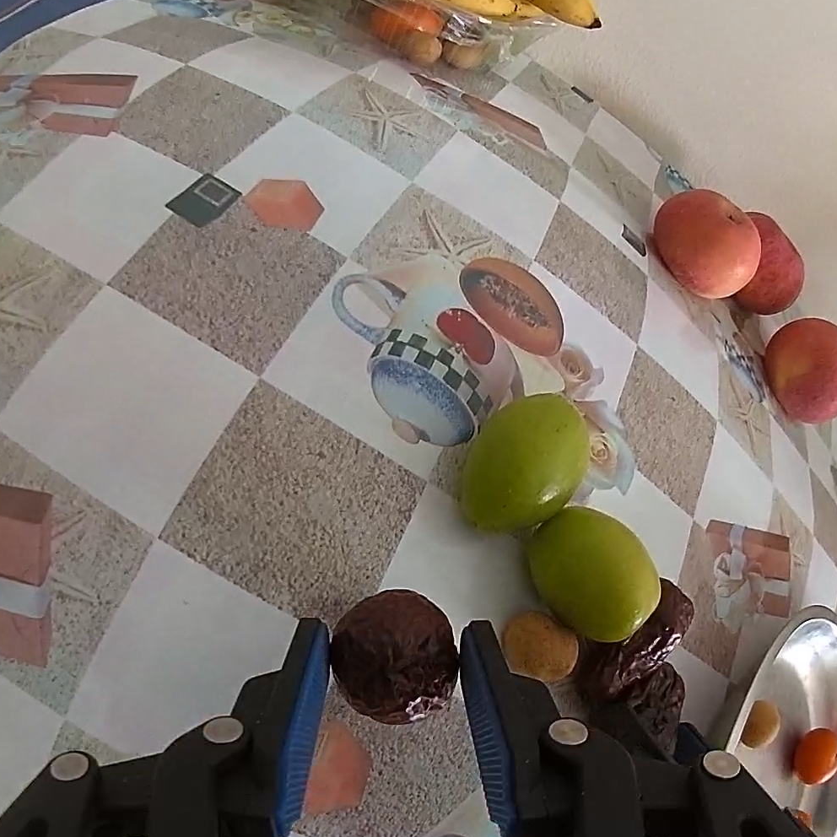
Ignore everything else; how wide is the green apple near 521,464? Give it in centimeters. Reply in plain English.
For the green apple near 521,464, the width is 3.8 cm.
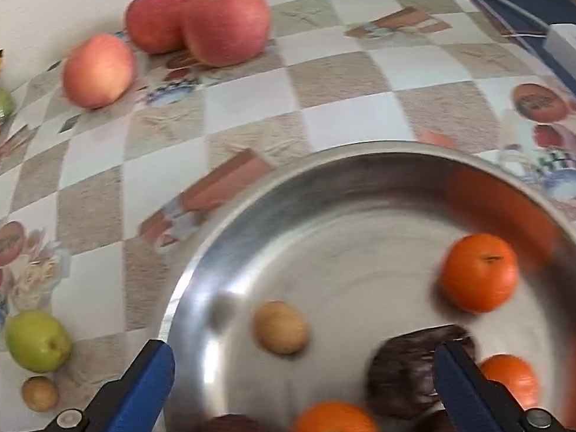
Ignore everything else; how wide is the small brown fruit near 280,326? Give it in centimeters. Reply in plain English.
For the small brown fruit near 280,326, the width is 2.9 cm.
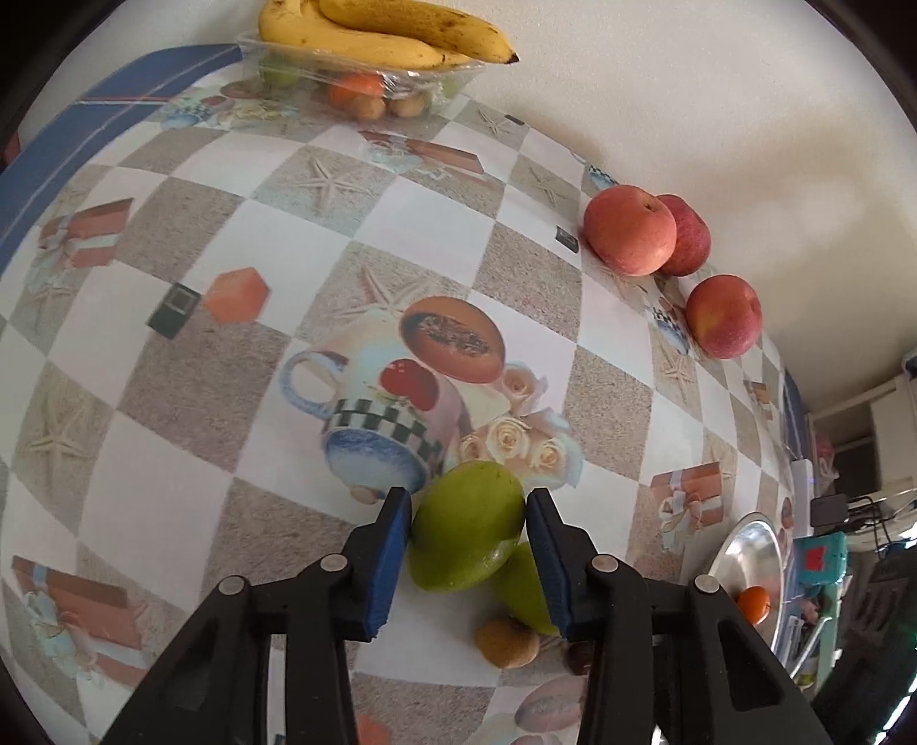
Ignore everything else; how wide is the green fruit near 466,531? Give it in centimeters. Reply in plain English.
For the green fruit near 466,531, the width is 3.7 cm.
